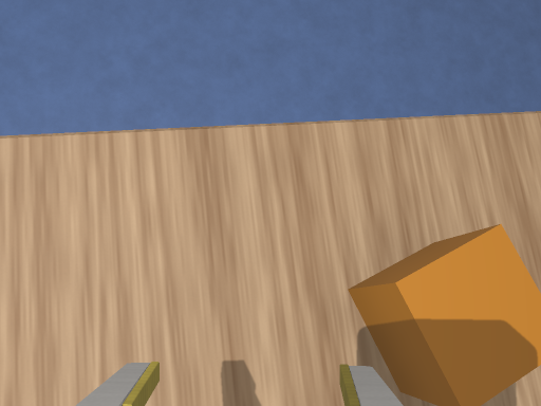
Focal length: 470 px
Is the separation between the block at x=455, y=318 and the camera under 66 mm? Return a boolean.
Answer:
false
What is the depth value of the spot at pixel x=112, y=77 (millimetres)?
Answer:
~1197 mm
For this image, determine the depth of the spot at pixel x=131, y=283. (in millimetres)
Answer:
~192 mm
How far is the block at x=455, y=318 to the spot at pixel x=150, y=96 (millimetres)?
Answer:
~1151 mm
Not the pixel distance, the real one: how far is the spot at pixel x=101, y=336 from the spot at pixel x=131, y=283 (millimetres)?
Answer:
~23 mm
